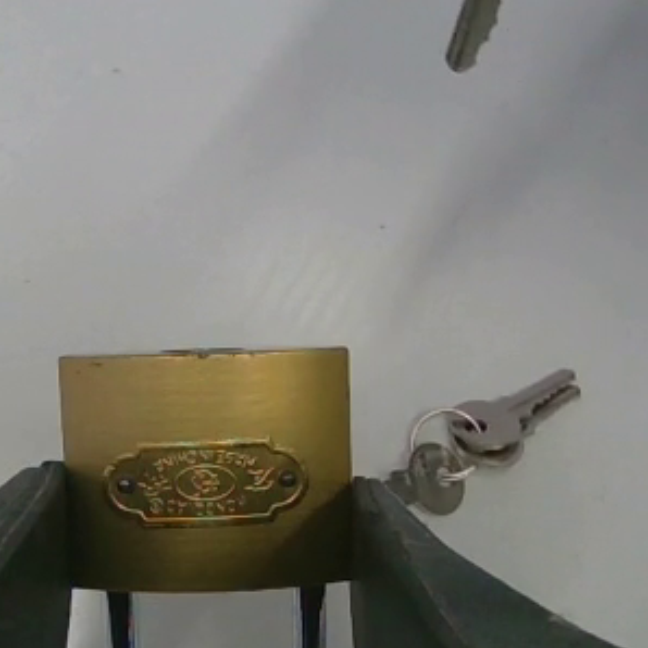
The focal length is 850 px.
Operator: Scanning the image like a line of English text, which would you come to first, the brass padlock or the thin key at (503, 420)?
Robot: the brass padlock
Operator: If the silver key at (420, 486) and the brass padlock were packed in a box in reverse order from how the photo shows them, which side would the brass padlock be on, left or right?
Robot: right
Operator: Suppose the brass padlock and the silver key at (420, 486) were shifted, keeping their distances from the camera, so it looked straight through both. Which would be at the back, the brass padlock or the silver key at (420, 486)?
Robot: the silver key
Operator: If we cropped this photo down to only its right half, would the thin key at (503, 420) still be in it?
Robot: yes
